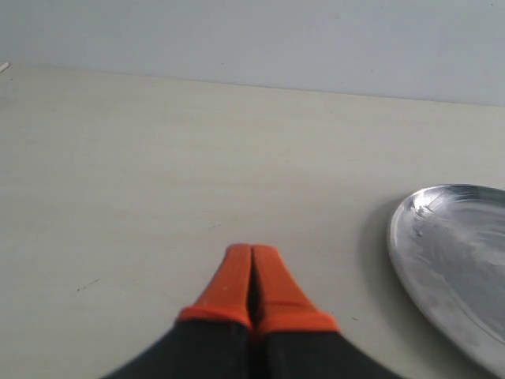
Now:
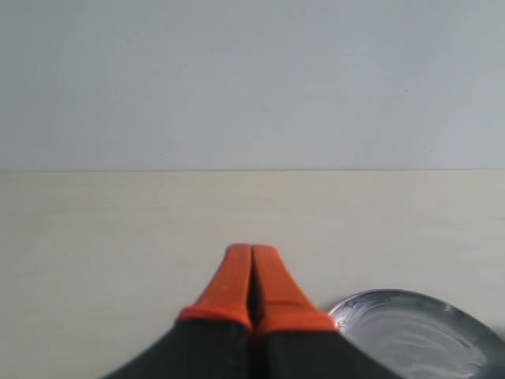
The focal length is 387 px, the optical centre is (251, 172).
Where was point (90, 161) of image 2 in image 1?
[153, 64]
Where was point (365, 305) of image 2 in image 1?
[444, 197]
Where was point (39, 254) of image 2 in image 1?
[102, 128]
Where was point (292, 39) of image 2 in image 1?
out of view
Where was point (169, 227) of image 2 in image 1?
[229, 123]
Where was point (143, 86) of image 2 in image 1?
out of view
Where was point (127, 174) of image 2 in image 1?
[187, 82]
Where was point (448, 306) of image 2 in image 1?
out of view
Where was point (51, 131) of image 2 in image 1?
[119, 25]
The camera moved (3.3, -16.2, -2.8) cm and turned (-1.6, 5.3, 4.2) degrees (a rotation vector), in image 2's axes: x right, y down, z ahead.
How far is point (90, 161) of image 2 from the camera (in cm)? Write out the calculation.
Same point in image 1: (153, 64)
Lens distortion: small
Corrected for the turn = (153, 64) rotated by (1.6, -5.3, -4.2) degrees = (104, 58)
Shift in y = 58 - 161 = -103 px
Pixels from centre = 58 - 172 = -114 px
Depth = (focal length × move down - pixels from centre × move ahead) / shift = (387 × (-16.2) - (-114) × (-2.8)) / (-103) = (-6269.4 - 319.2) / (-103) = -6588.6 / (-103) = 64.0 cm
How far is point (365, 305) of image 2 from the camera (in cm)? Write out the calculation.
Same point in image 1: (444, 197)
Lens distortion: small
Corrected for the turn = (444, 197) rotated by (1.6, -5.3, -4.2) degrees = (402, 173)
Shift in y = 173 - 305 = -132 px
Pixels from centre = 173 - 172 = 1 px
Depth = (focal length × move down - pixels from centre × move ahead) / shift = (387 × (-16.2) - 1 × (-2.8)) / (-132) = (-6269.4 - (-2.8)) / (-132) = -6266.6 / (-132) = 47.5 cm
